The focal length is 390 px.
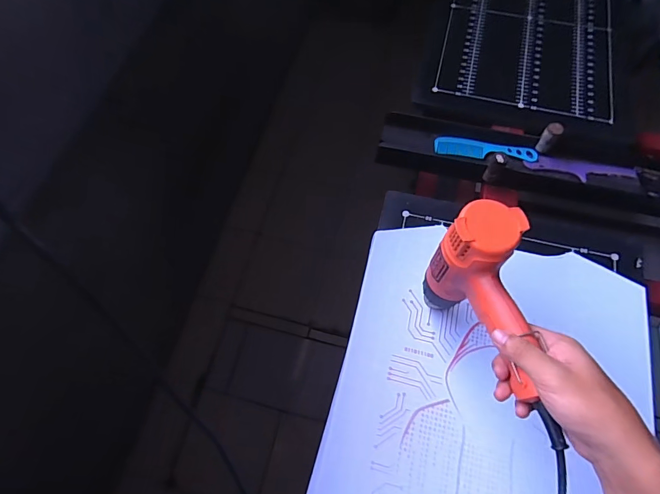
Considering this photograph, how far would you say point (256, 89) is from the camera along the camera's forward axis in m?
1.700

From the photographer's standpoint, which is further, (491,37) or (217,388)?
(217,388)

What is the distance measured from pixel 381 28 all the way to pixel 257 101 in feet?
2.426

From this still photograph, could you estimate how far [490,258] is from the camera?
37.3 cm

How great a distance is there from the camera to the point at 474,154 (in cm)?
68.4

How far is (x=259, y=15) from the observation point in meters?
1.584

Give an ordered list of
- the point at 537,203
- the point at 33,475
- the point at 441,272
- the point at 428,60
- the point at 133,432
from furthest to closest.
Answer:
the point at 133,432 > the point at 33,475 > the point at 428,60 > the point at 537,203 > the point at 441,272

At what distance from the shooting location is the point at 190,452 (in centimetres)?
134.2

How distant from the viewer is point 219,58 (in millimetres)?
1481

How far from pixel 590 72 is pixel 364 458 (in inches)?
32.74

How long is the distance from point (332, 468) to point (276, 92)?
167.5cm

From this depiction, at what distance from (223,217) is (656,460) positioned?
1.549 meters

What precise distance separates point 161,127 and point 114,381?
82.0cm

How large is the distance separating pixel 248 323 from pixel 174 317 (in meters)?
0.266

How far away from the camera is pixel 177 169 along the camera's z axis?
1379 mm

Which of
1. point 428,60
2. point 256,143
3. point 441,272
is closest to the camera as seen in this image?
point 441,272

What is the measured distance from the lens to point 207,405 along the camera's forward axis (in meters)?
1.354

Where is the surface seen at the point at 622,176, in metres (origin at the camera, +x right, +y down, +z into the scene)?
(0.491, -0.119, 0.667)

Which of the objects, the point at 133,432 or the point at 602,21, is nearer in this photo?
the point at 602,21

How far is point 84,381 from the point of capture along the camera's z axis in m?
1.059

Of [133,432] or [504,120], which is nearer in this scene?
[504,120]

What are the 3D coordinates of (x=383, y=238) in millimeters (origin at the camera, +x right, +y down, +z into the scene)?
(86, -14, 630)

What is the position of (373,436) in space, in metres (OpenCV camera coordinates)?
(0.058, 0.252, 0.515)
